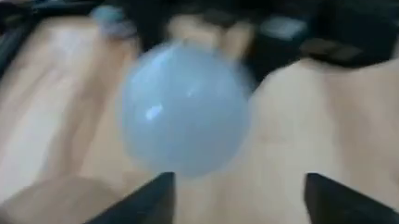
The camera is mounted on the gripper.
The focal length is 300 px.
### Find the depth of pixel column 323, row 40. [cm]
16.1 cm

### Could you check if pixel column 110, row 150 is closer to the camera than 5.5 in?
nope

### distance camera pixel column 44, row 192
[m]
0.271 m

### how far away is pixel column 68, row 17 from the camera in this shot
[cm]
51.8 cm

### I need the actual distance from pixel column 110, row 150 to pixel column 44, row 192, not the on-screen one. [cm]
8.3 cm

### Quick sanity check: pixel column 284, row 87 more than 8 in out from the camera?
yep

